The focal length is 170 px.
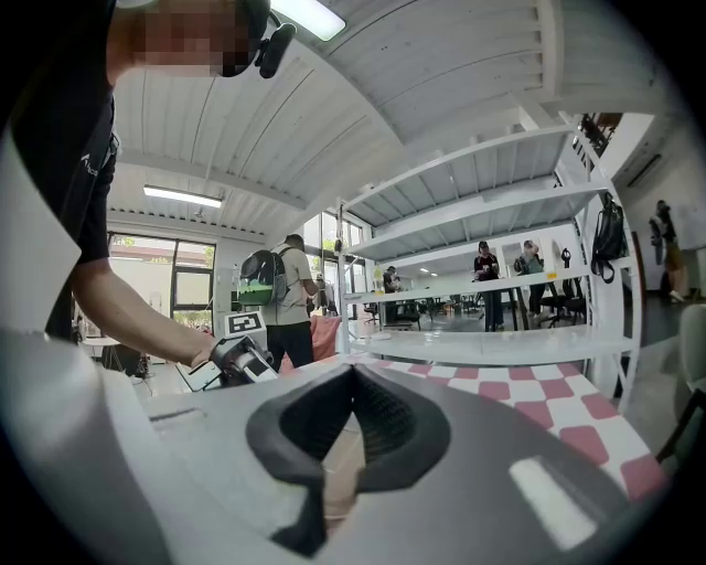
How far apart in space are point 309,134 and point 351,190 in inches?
41.49

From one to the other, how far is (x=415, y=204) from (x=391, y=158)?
3.017 feet

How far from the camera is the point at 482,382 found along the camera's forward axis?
0.303 meters

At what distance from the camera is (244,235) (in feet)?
12.704

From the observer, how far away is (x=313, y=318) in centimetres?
244.7

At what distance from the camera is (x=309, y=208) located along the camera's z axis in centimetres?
296.2

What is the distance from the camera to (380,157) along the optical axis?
1961 millimetres

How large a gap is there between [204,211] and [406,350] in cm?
439.2

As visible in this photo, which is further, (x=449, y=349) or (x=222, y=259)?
(x=222, y=259)

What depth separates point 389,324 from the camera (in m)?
2.039

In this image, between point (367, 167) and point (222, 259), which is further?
point (222, 259)

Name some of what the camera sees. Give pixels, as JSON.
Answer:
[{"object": "container", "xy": [342, 475]}]

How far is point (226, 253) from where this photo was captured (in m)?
3.650

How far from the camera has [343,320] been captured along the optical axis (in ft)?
4.664

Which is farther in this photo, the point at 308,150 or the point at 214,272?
the point at 214,272

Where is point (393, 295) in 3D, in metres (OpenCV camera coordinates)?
(0.270, 0.094, 1.137)

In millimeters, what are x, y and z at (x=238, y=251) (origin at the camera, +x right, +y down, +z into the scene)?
(-3060, -812, 3862)

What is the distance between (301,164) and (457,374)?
2.859 meters
